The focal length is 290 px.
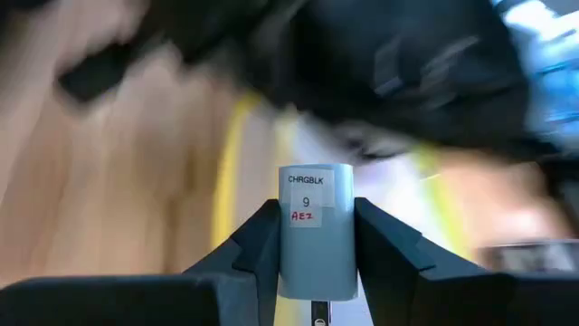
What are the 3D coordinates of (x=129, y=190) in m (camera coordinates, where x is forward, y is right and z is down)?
(0.206, -0.113, 0.019)

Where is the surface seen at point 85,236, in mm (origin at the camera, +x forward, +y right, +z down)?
(184, -130, 46)

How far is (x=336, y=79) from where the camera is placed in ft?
0.906

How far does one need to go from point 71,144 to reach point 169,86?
0.087 m

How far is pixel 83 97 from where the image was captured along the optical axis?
0.148 meters

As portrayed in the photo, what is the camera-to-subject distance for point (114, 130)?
8.62 inches

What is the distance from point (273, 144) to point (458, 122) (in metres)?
0.200

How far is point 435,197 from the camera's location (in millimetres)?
318

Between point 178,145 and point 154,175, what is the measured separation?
0.031 m

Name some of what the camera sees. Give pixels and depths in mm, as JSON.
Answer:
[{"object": "labelled grey charger block", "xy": [314, 225], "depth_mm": 93}]

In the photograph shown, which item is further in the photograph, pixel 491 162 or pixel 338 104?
pixel 491 162

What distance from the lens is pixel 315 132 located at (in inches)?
11.54

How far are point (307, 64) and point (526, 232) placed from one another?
1.086ft

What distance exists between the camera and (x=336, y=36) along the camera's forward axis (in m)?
0.273

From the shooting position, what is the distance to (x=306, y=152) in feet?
0.912

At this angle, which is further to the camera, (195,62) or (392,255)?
(195,62)

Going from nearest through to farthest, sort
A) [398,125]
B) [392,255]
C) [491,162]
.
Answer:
1. [392,255]
2. [398,125]
3. [491,162]

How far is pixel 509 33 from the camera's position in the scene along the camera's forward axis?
38.6cm
